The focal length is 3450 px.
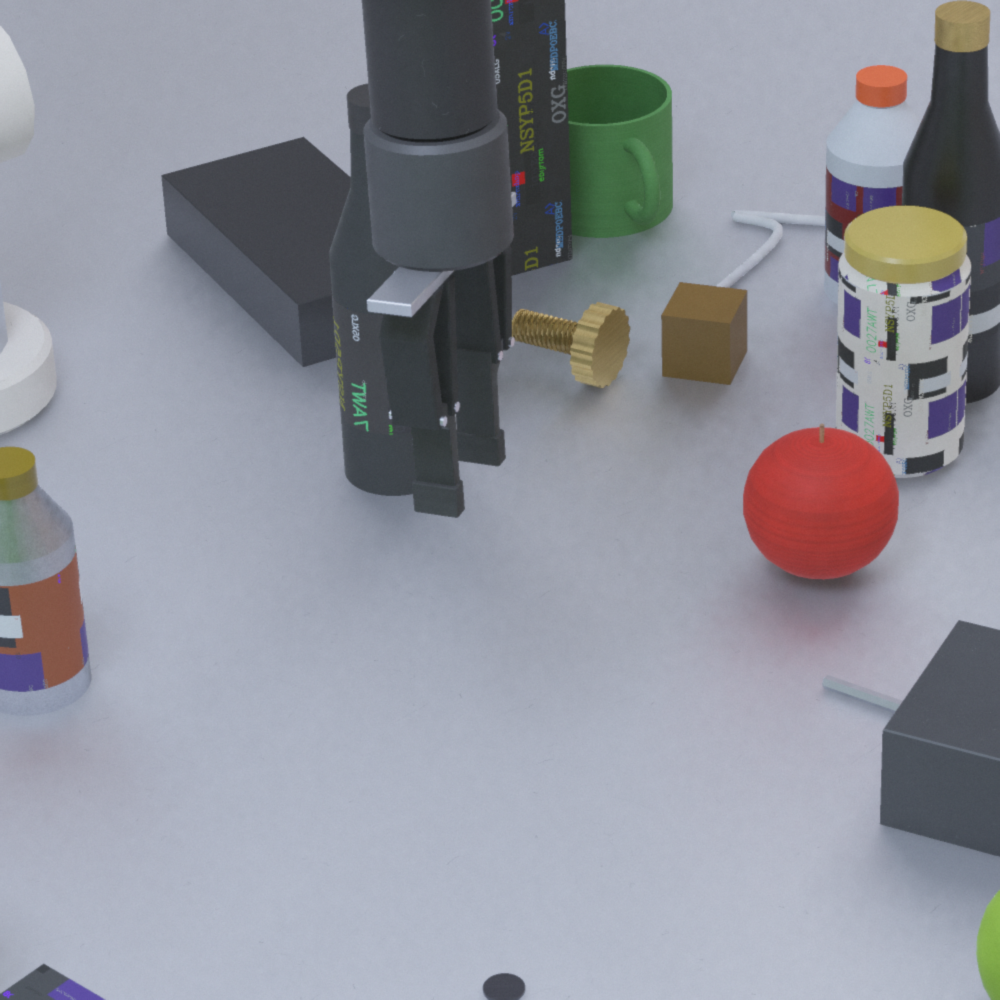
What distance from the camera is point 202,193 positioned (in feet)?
7.020

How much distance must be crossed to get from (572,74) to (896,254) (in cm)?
41.2

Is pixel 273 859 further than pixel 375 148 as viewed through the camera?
Yes

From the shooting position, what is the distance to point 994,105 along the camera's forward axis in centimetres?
230.1

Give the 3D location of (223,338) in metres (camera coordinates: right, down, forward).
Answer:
(-0.166, -0.097, 2.073)

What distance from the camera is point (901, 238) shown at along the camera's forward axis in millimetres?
1857

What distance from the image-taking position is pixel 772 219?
2.163 meters

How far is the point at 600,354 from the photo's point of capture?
6.521ft

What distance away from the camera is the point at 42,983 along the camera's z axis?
151.0cm

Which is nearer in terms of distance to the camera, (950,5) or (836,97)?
(950,5)

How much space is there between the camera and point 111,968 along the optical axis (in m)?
1.580

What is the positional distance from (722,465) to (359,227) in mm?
253

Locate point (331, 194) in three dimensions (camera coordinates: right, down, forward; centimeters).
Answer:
(-10.4, -18.9, 213.2)

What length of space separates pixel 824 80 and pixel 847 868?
0.856 m

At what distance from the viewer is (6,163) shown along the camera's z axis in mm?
2282

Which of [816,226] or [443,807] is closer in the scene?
[443,807]

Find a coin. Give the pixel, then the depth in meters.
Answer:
(504, 987), 1.556 meters

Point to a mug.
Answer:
(619, 150)

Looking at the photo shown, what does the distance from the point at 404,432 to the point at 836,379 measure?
274 mm
